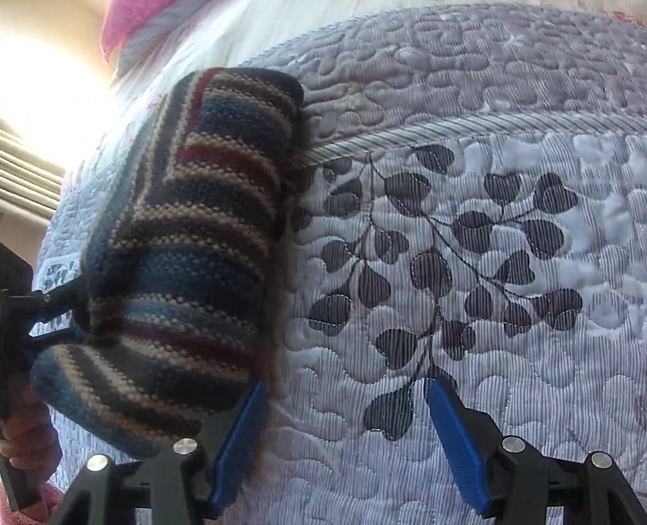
> From where this photo was taken, how far away is point (363, 225)? Answer in m. Answer in JSON.
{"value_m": 0.178}
> Depth to the quilted bedspread at (504, 255), please. Answer in m. Answer in JSON.
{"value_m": 0.139}
> Please compute the straight-line distance between point (108, 294) and the quilted bedspread at (504, 255). Answer in m. Answer in JSON.
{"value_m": 0.226}
> closer to camera: point (108, 294) or point (551, 411)? Answer in JSON.
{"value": "point (551, 411)"}
> How far back from the lens is point (132, 99)? Answer in m. Answer in JSON.
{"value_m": 0.558}
